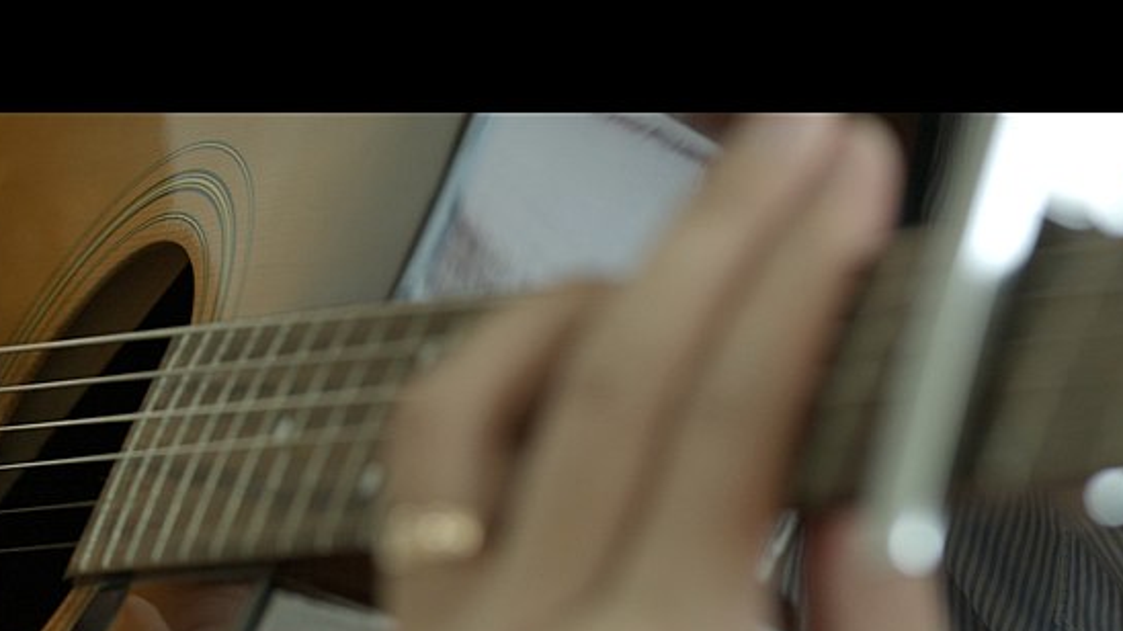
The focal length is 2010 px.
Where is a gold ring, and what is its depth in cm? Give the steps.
Pixel: (427, 535)
Endpoints: (376, 543), (482, 527)
Size in the image = √((482 − 376)² + (543 − 527)²) = 107 px
True size ≈ 2.0 cm
Depth = focal length × true size / size in the image = 2010 × 2.0 / 107 = 37.6 cm
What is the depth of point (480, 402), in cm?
36.7
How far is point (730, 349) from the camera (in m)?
0.356
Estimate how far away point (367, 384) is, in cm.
39.0
